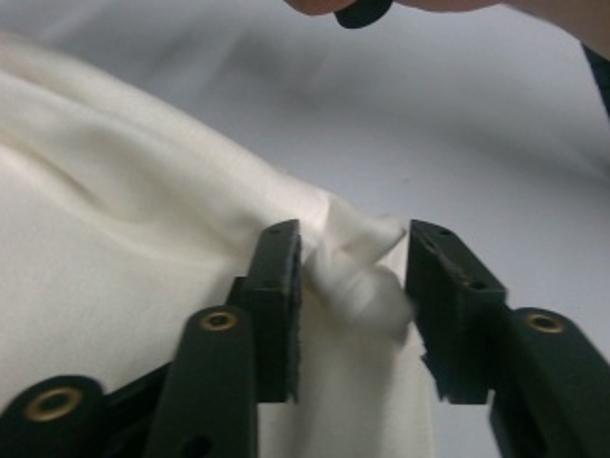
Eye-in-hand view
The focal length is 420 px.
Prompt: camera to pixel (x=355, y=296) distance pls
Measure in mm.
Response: 112 mm

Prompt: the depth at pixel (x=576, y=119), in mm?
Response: 242 mm

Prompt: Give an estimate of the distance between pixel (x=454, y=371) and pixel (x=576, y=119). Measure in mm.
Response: 233 mm

